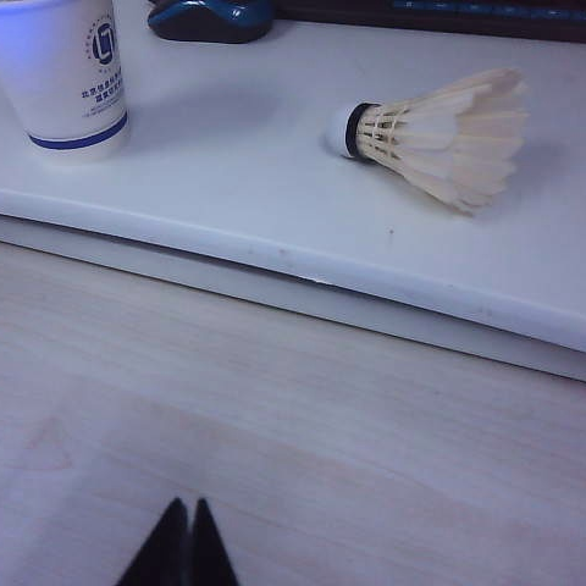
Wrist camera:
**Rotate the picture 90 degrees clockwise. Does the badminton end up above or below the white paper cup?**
Below.

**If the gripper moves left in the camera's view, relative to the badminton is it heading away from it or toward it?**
Away from it.

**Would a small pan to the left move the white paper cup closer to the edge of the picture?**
No.

